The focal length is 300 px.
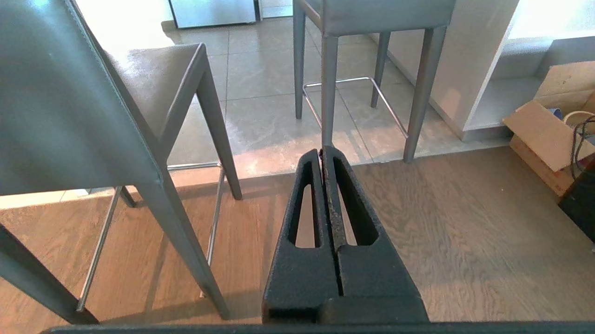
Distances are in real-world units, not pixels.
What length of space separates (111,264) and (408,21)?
112.9 cm

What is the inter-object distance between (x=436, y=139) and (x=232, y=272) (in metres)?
0.995

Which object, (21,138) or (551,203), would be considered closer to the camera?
(21,138)

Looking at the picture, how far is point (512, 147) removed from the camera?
1.238 metres

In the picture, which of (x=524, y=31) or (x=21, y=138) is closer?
(x=21, y=138)

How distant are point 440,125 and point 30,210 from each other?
1.685 m

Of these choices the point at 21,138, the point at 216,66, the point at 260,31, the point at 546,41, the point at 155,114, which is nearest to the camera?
the point at 21,138

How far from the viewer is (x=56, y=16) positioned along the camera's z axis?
263 millimetres

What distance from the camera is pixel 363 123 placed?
1.400 metres

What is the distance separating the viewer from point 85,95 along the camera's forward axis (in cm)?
31.6

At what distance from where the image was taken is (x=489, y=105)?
49.35 inches

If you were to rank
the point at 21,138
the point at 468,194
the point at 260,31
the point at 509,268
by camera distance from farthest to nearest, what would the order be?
the point at 260,31 > the point at 468,194 > the point at 509,268 > the point at 21,138

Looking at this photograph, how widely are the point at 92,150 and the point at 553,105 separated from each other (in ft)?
4.877

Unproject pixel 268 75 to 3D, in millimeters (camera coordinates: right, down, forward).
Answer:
(-182, -549, 1740)

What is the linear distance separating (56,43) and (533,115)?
1348 millimetres

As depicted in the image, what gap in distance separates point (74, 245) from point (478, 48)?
1515 mm

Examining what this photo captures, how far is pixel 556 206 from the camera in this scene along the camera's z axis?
1032mm

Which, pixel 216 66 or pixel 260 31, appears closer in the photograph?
pixel 216 66

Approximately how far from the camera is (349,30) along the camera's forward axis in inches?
31.42

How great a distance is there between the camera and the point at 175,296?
33.28 inches

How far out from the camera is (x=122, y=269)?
2.957 ft

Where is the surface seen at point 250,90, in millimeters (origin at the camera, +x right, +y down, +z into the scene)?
(-266, -431, 1623)

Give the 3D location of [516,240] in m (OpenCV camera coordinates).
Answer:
(0.688, 0.225, 0.941)
